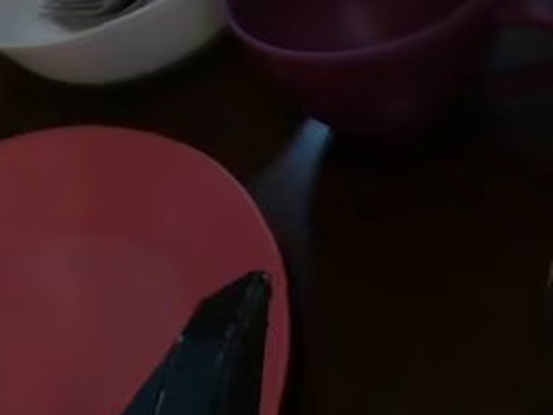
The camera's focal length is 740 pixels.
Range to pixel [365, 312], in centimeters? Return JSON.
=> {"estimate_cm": 23.7}
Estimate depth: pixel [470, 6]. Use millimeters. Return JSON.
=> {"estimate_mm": 207}
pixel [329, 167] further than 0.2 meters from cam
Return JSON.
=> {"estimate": true}
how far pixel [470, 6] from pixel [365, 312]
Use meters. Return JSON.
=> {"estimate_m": 0.100}
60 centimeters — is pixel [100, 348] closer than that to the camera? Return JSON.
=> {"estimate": true}
